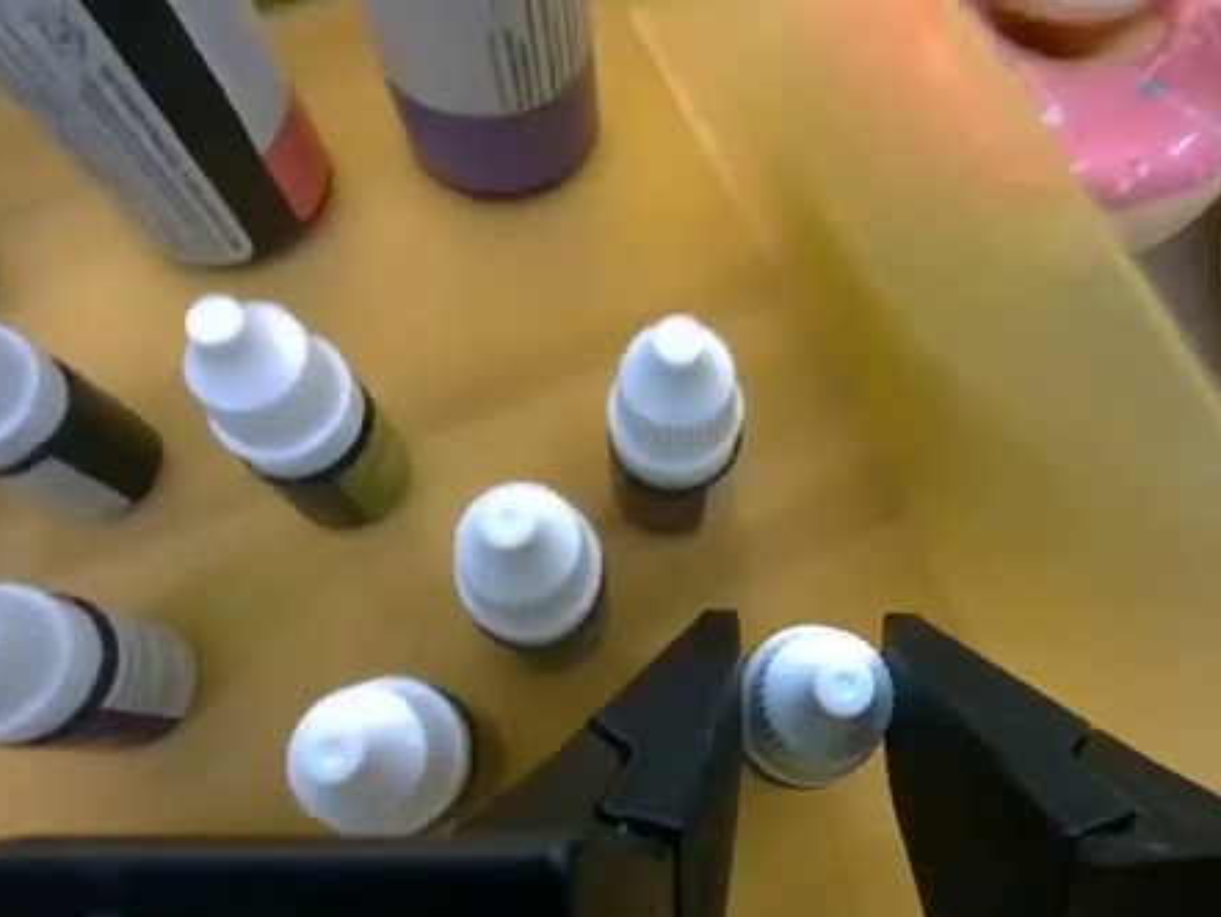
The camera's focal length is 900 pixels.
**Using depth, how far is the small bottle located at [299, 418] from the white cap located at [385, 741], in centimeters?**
4

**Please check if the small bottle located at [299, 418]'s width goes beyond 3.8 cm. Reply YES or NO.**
NO

